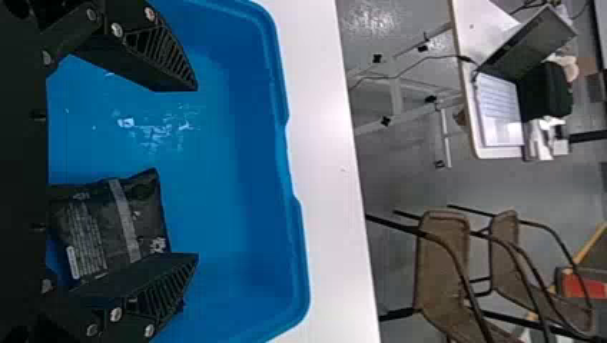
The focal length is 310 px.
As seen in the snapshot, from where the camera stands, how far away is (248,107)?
34.3cm

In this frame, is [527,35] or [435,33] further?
[435,33]

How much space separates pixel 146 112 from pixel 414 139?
1919mm

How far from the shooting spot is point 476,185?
2531 millimetres

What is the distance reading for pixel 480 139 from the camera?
948 mm

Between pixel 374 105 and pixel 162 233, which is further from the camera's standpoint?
pixel 374 105

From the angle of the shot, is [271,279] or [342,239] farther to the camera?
[342,239]

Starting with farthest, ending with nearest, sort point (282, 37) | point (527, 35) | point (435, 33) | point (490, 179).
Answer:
1. point (490, 179)
2. point (435, 33)
3. point (527, 35)
4. point (282, 37)

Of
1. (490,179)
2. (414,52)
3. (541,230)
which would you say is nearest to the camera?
(414,52)

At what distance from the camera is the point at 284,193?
31.3 centimetres

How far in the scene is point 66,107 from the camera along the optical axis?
0.854 ft

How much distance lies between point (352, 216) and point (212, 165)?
9.15 inches

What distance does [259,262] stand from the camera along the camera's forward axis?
343mm

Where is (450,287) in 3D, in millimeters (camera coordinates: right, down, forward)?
(603, 502, 1313)

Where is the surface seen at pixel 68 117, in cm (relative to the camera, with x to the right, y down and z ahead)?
(-20.3, -4.4, 26.0)

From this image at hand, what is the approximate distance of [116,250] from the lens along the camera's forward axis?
0.244 m

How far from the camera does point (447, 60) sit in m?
2.486

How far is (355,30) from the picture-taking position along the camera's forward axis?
69.92 inches

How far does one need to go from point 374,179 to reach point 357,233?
4.154 ft

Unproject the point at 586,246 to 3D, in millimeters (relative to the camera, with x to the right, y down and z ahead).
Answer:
(4340, 1197, 4821)

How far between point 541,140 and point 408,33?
3.955ft

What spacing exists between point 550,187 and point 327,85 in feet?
15.521

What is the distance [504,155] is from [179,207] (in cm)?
109.2
